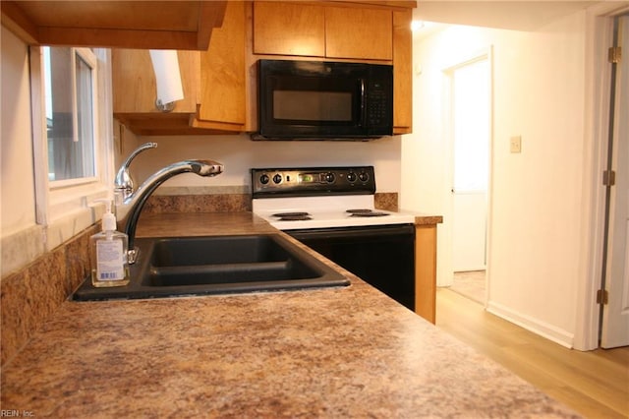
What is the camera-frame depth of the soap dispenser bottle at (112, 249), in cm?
83.9
